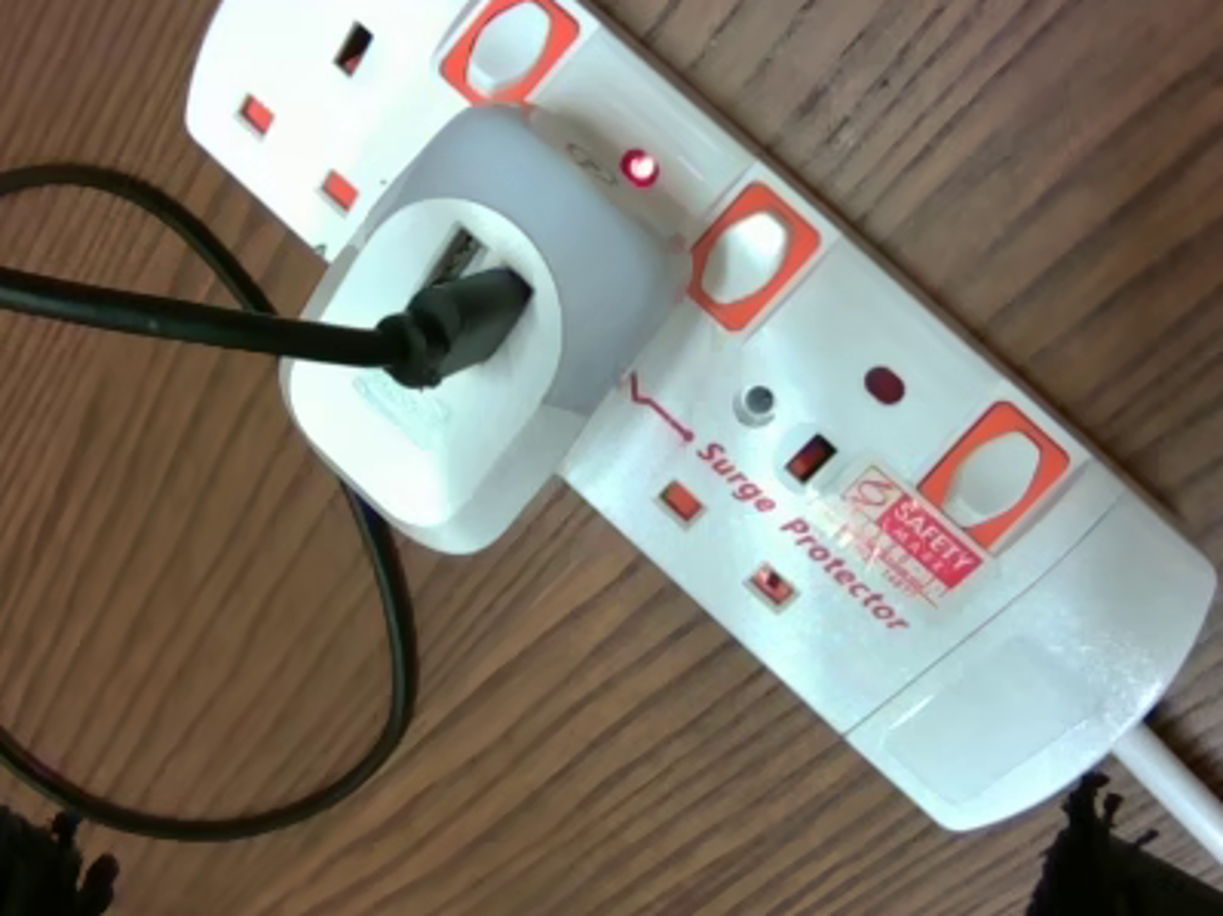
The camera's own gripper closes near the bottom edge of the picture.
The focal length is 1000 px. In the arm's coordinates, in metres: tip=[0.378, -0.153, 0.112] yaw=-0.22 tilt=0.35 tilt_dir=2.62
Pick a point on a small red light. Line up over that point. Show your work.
Small red light: pixel (642, 163)
Where the gripper would land: (736, 544)
Offset right in the image ≈ -0.020 m
Offset up in the image ≈ 0.065 m
Image right, in the arm's axes = (cos(yaw), sin(yaw)) = (cos(-0.22), sin(-0.22)) = (0.976, -0.218)
Image up, in the arm's axes = (-sin(yaw), cos(yaw)) = (0.218, 0.976)
Move = offset right · image right + offset up · image up = -0.020 · (0.976, -0.218) + 0.065 · (0.218, 0.976) = (-0.005, 0.068) m
Goal = tip + move = (0.378, -0.153) + (-0.005, 0.068) = (0.373, -0.085) m
Distance to move = √((-0.005)² + 0.068²) = 0.068 m
Lined up before moving (within 0.02 m)? 0.068 ≥ 0.02, so no
